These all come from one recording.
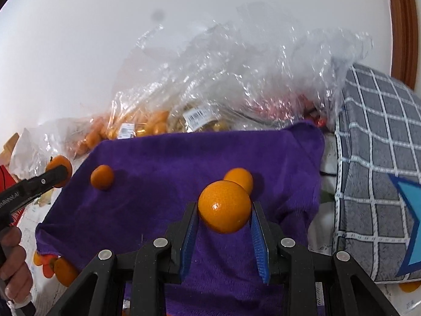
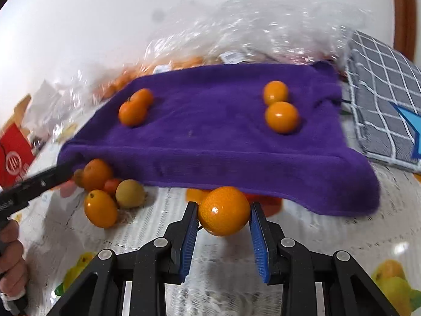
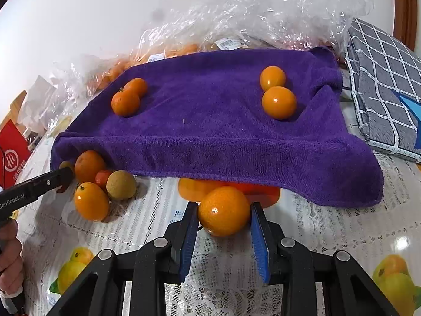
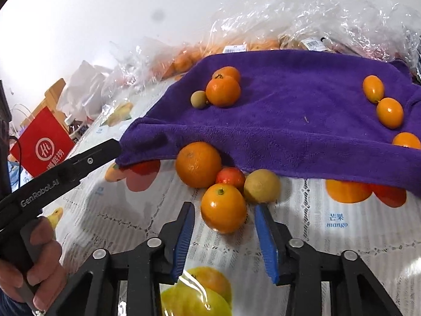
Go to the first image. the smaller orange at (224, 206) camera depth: 10.4 cm
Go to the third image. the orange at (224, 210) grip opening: 3.2 cm
